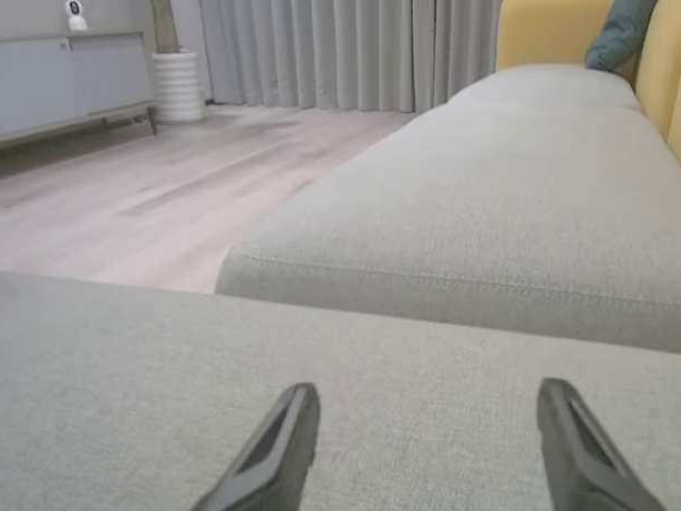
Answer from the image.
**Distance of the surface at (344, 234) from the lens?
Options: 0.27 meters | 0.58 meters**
0.58 meters

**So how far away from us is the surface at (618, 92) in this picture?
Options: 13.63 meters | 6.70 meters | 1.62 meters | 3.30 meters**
1.62 meters

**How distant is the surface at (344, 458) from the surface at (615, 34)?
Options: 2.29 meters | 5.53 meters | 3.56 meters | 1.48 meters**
2.29 meters

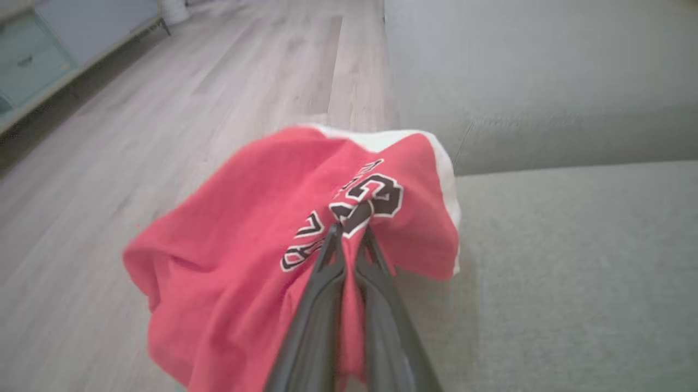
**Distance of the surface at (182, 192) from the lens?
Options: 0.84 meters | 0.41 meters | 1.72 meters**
0.84 meters

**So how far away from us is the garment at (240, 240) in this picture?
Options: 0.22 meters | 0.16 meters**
0.16 meters

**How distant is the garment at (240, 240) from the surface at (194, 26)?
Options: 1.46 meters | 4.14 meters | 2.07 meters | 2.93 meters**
2.93 meters

